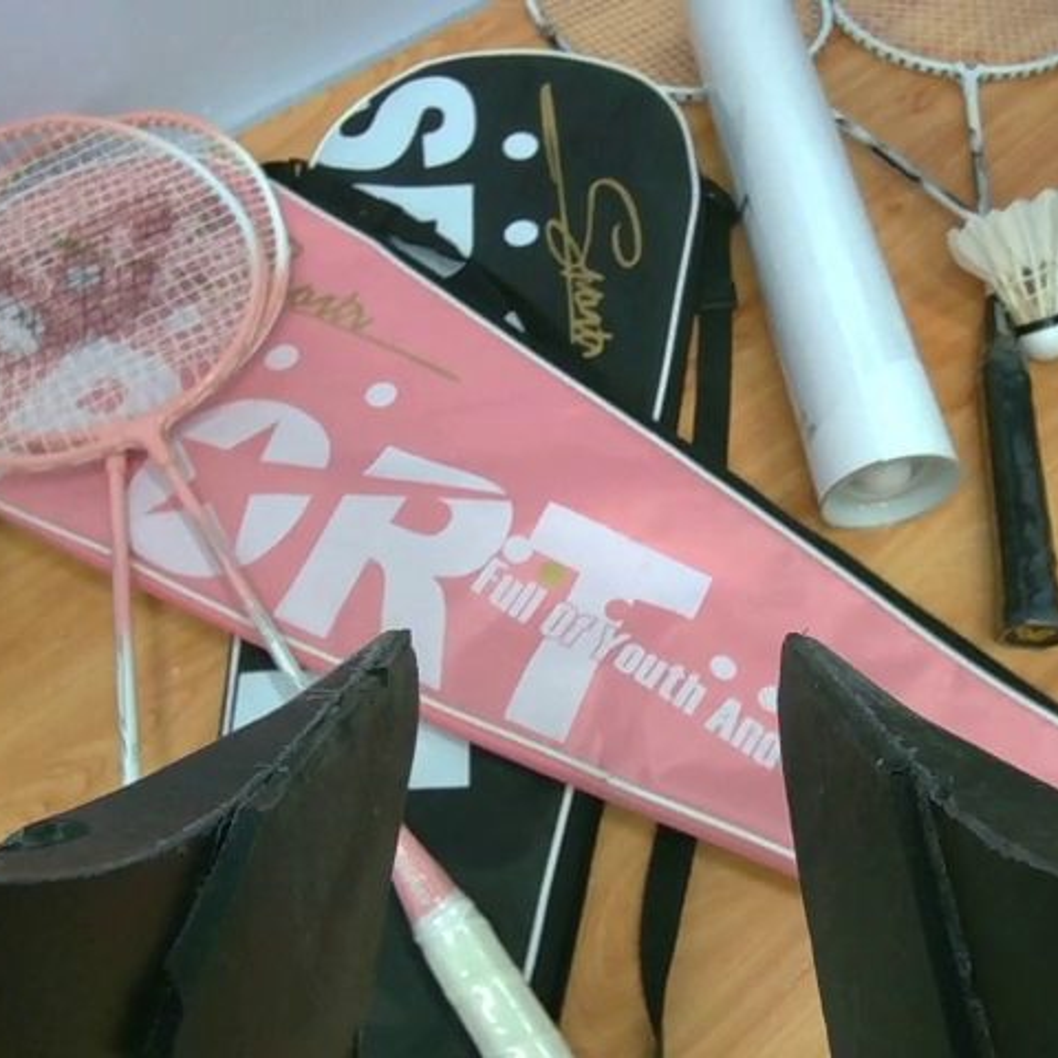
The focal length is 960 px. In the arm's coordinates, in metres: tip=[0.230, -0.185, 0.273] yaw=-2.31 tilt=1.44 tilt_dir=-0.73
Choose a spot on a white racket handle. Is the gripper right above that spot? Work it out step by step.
White racket handle: at (481, 979)
Where the gripper would land: (625, 936)
Gap right in the image ≈ -0.051 m
Gap up in the image ≈ -0.020 m
Image right, in the arm's axes = (cos(yaw), sin(yaw)) = (cos(-2.31), sin(-2.31)) = (-0.674, -0.739)
Image up, in the arm's axes = (-sin(yaw), cos(yaw)) = (0.739, -0.674)
Move = gap right * image right + gap up * image up = -0.051 * (-0.674, -0.739) + (-0.020) * (0.739, -0.674) = (0.020, 0.051) m
Target = tip + move = (0.230, -0.185) + (0.020, 0.051) = (0.250, -0.134) m
Distance to move = sqrt(0.020^2 + 0.051^2) = 0.055 m
Lined up (within 0.02 m)? 0.055 >= 0.02, so no
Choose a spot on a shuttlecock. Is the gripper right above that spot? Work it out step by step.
Shuttlecock: at (1006, 243)
Where the gripper would land: (625, 936)
Gap right in the image ≈ 0.202 m
Gap up in the image ≈ 0.332 m
Image right, in the arm's axes = (cos(yaw), sin(yaw)) = (cos(-2.31), sin(-2.31)) = (-0.674, -0.739)
Image up, in the arm's axes = (-sin(yaw), cos(yaw)) = (0.739, -0.674)
Move = gap right * image right + gap up * image up = 0.202 * (-0.674, -0.739) + 0.332 * (0.739, -0.674) = (0.109, -0.373) m
Target = tip + move = (0.230, -0.185) + (0.109, -0.373) = (0.339, -0.558) m
Distance to move = sqrt(0.109^2 + (-0.373)^2) = 0.389 m
Lined up (within 0.02 m)? 0.389 >= 0.02, so no
